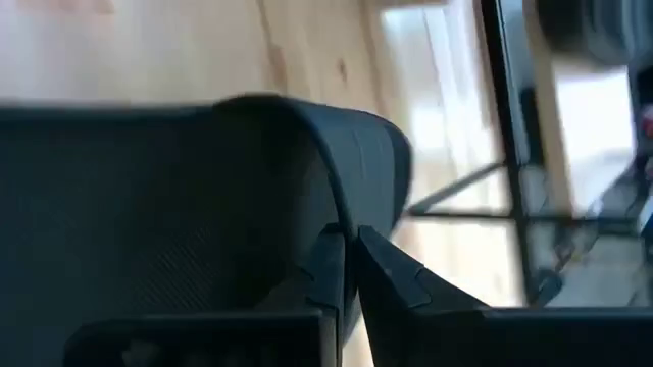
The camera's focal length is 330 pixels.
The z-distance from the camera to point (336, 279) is 7 cm.
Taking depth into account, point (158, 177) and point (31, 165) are 6 cm apart.
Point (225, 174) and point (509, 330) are 15 cm apart.
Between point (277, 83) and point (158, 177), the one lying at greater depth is point (277, 83).
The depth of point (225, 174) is 17 cm.
